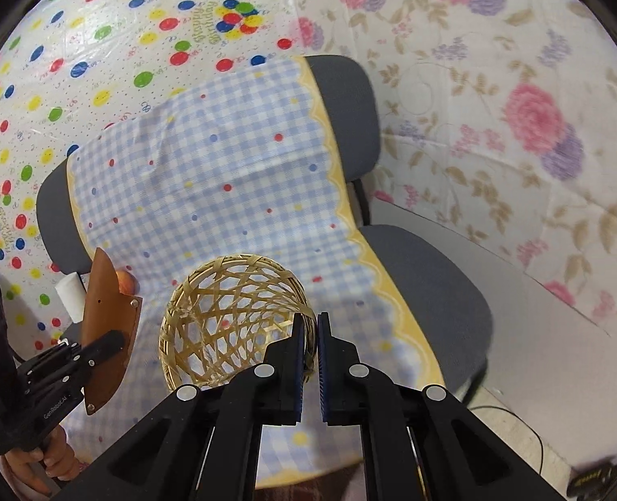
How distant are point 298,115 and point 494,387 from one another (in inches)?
32.66

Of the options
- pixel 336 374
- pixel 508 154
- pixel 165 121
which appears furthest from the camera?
pixel 165 121

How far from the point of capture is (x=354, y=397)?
0.217 ft

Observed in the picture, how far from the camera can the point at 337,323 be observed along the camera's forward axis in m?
0.293

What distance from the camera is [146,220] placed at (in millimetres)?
400

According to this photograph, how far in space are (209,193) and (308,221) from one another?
0.199 m

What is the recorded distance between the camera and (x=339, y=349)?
8.9cm

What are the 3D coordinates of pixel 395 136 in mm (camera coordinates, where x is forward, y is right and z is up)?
(509, 199, 263)

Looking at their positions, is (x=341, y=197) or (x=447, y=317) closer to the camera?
(x=447, y=317)

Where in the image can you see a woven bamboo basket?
[226, 308]

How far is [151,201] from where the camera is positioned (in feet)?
1.292

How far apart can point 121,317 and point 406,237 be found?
41.1 cm

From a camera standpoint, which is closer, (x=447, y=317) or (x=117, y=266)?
(x=447, y=317)

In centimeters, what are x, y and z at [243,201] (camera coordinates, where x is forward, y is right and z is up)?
(45.3, -12.2, 9.2)

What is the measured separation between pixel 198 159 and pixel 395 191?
46.5 centimetres

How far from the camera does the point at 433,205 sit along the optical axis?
0.505m

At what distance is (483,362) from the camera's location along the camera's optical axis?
21.2cm

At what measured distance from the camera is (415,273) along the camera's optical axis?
12.78 inches

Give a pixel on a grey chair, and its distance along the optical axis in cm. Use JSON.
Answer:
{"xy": [428, 275], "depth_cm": 31.5}
